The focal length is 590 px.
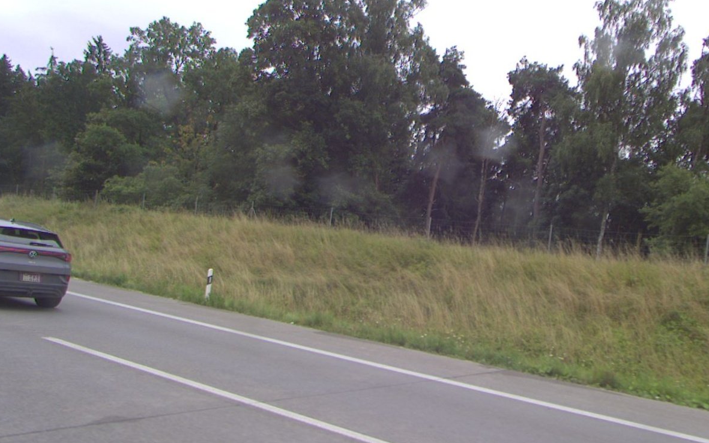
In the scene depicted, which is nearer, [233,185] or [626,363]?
[626,363]

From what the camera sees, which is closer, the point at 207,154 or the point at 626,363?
the point at 626,363

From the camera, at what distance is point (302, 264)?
24.0 meters

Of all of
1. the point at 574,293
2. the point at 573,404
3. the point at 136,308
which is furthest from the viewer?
the point at 574,293

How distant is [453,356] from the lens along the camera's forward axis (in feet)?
41.3

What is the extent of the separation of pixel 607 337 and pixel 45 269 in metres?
12.7

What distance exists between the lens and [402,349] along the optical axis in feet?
41.9

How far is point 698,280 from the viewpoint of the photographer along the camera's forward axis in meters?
16.3

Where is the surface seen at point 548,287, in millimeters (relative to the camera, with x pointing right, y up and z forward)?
(6098, -1975, 17962)

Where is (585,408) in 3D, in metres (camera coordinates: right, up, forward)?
(3.40, -2.64, 8.21)

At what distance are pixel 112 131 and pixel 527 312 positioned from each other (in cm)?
3825

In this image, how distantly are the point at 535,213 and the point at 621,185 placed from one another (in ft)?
22.8

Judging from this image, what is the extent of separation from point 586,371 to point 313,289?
11624 millimetres

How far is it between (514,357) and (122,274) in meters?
15.5

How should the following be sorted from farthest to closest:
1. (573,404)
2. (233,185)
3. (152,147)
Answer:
(152,147), (233,185), (573,404)

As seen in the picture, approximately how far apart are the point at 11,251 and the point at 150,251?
60.5ft

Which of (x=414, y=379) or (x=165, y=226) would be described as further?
(x=165, y=226)

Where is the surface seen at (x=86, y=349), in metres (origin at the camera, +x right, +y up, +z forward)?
(-3.61, -1.69, 8.47)

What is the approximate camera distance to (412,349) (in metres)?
13.2

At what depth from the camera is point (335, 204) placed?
122 feet

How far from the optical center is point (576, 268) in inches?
731

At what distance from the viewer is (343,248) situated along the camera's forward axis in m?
24.2

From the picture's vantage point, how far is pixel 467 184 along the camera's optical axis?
58.5 meters
